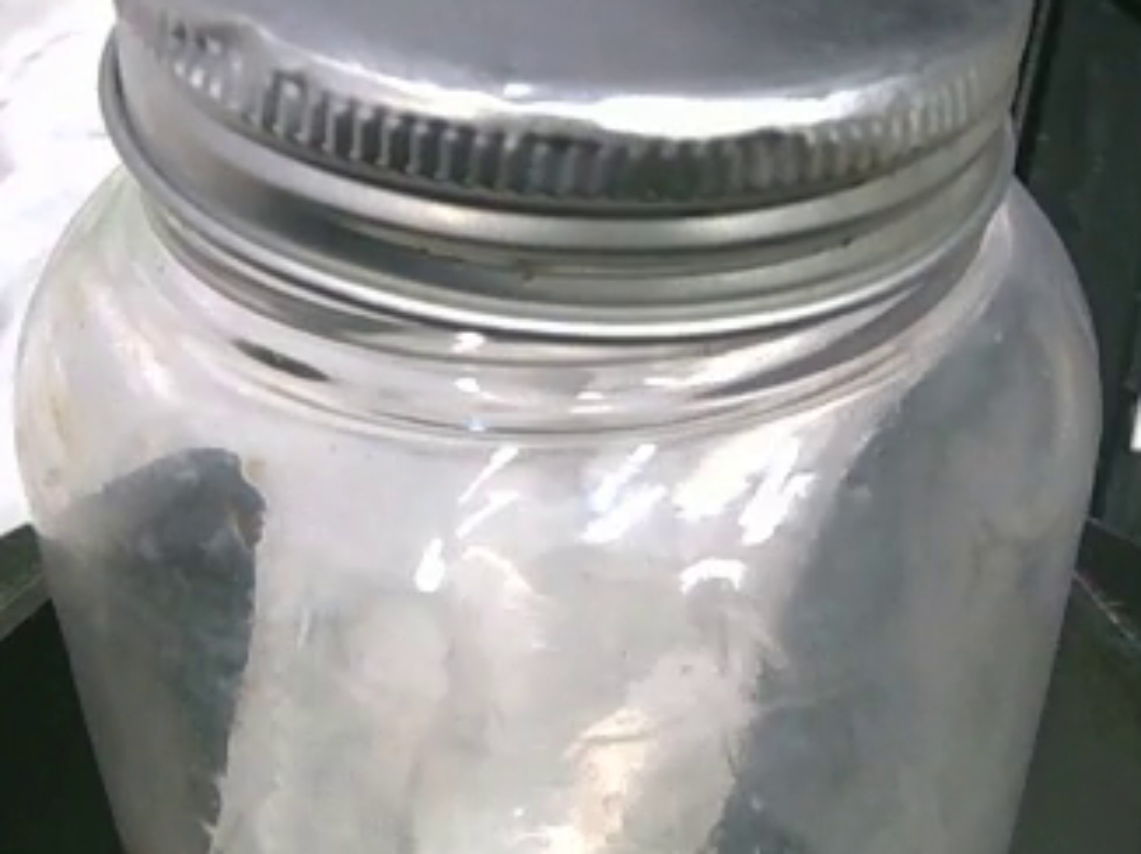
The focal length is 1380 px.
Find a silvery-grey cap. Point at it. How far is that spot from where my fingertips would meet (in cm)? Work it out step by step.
Where the fingertips would meet: at (580, 448), depth ≈ 14.9 cm
Silvery-grey cap: at (572, 40), depth ≈ 6.3 cm
Forward = object depth - fingertip depth = 6.3 - 14.9 = -8.6 cm
Right of the fingertips ≈ 0.3 cm
Down from the fingertips ≈ -3.0 cm
Distance = sqrt(forward^2 + right^2 + down^2) = sqrt((-8.6)^2 + 0.3^2 + (-3.0)^2) = 9.1 cm
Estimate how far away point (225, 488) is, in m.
0.069
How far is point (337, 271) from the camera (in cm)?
6.3
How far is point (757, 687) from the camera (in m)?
0.069
